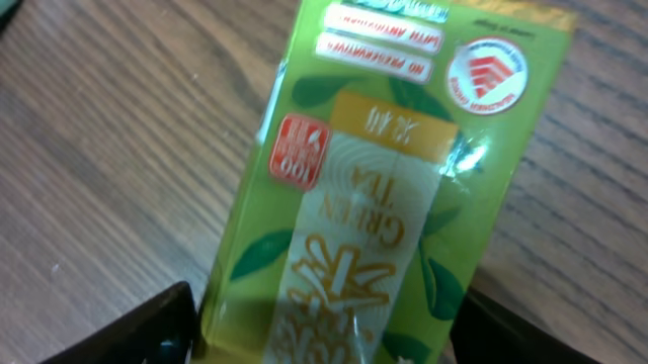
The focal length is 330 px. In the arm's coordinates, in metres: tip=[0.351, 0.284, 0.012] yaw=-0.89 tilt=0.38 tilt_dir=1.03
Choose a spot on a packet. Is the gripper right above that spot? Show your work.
Packet: pixel (415, 79)
Going straight down, the gripper lands at: (320, 301)
Gap right in the image ≈ 0.022 m
Gap up in the image ≈ 0.058 m
Image right, in the arm's axes = (cos(yaw), sin(yaw)) = (cos(-0.89), sin(-0.89)) = (0.629, -0.777)
Image up, in the arm's axes = (-sin(yaw), cos(yaw)) = (0.777, 0.629)
Move = gap right × image right + gap up × image up = 0.022 × (0.629, -0.777) + 0.058 × (0.777, 0.629) = (0.059, 0.019) m
Target = tip + move = (0.351, 0.284) + (0.059, 0.019) = (0.410, 0.303) m
Distance to move = √(0.059² + 0.019²) = 0.062 m
Lined up (within 0.02 m)? 0.062 ≥ 0.02, so no
